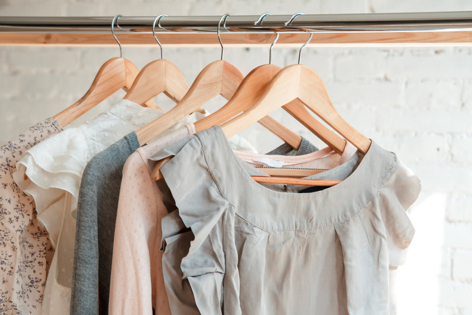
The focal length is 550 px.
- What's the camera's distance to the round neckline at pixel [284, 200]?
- ~0.927 m.
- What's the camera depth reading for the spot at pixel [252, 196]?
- ~0.904 m.
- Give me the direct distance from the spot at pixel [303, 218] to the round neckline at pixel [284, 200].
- ~0.045 m.
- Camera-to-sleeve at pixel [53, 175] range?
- ~0.916 m.
